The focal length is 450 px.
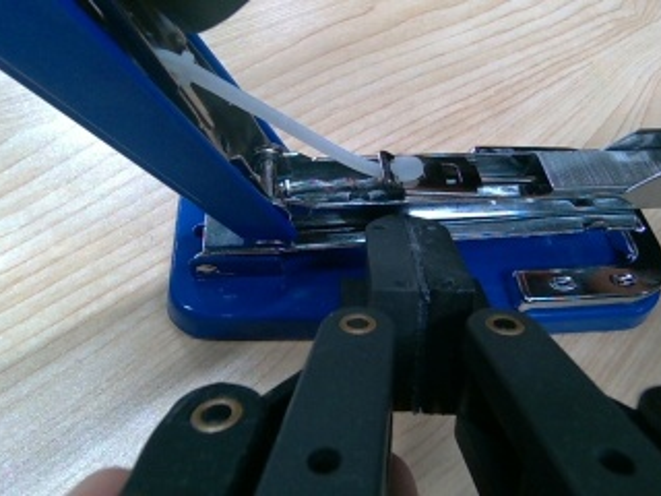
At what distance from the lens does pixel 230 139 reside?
0.092m

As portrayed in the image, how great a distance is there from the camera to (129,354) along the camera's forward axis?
10.8 cm

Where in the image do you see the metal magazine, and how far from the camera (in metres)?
(540, 176), 0.107 metres

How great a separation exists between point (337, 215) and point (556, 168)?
0.184ft

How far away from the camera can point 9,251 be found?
12.1 centimetres

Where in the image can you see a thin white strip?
(261, 110)

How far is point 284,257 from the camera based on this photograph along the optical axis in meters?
0.108

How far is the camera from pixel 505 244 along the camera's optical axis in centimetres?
11.9

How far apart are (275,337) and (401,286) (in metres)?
0.057

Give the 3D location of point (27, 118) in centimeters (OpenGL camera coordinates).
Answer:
(-9.6, 4.1, -14.9)

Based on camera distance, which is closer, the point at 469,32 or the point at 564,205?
the point at 564,205

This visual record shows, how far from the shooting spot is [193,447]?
0.038 meters

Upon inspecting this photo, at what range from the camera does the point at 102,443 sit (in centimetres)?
9.7

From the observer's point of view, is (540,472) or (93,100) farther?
(93,100)

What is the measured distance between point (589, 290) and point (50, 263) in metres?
0.139

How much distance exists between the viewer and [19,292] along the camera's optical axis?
115 millimetres

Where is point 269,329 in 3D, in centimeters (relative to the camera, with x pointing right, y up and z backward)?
(-1.4, -1.9, -10.8)

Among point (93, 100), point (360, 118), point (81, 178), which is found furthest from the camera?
point (360, 118)
